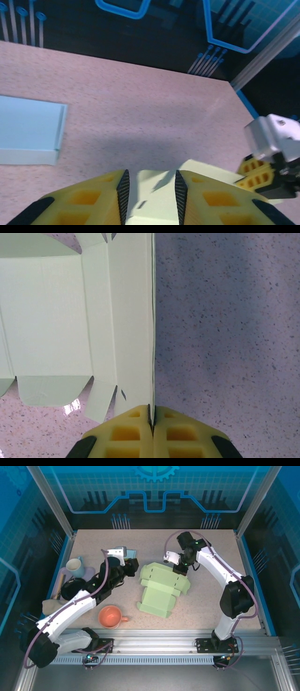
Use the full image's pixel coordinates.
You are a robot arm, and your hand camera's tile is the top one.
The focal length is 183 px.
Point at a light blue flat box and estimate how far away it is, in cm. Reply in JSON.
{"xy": [28, 129], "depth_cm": 29.6}
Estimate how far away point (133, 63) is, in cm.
60.9
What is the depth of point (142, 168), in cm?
38.4
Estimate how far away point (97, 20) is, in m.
0.47
